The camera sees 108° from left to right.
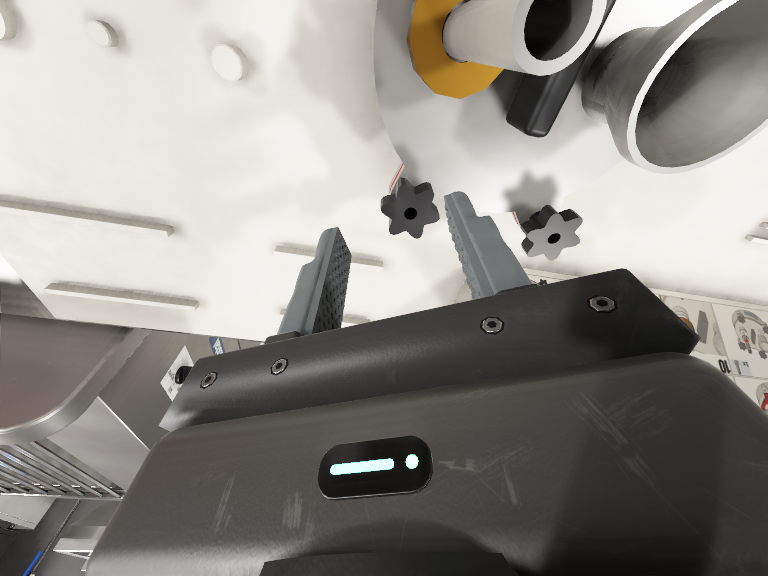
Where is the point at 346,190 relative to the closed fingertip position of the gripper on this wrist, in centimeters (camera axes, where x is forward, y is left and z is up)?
(12.0, 4.1, 6.1)

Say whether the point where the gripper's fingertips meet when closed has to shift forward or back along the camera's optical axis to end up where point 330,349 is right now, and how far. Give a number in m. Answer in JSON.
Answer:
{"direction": "back", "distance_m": 0.082}

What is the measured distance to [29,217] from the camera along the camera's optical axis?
0.287m

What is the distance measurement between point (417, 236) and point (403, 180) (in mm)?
38

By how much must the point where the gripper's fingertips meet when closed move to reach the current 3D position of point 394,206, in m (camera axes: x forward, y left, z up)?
(0.031, -0.001, 0.020)

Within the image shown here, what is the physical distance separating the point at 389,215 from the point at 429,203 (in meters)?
0.027

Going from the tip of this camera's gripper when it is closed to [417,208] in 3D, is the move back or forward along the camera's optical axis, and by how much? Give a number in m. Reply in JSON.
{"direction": "forward", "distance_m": 0.032}

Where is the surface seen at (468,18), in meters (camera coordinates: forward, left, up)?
(0.088, -0.026, 0.084)

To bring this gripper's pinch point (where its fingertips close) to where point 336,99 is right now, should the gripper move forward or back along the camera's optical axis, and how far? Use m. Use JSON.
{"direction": "forward", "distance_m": 0.072}

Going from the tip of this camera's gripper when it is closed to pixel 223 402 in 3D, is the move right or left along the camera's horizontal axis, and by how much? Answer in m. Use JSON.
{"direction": "left", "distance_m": 0.043}

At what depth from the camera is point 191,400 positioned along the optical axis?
2.72 inches

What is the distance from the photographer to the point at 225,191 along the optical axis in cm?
27.0

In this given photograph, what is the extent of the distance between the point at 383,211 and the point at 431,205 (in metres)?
0.033

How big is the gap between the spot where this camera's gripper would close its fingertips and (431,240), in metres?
0.164

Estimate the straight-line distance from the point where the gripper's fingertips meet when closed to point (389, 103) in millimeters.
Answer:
78

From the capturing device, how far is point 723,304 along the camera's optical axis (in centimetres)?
35.3

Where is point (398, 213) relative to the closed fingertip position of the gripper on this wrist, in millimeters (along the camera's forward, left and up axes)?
(34, -4, 17)

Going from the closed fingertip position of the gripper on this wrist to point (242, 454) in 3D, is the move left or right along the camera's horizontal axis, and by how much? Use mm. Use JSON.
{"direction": "left", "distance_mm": 32}

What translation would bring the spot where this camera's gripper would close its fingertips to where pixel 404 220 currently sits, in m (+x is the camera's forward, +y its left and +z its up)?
(0.037, -0.008, 0.013)

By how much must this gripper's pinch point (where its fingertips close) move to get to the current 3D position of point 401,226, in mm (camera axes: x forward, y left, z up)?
(40, -6, 9)
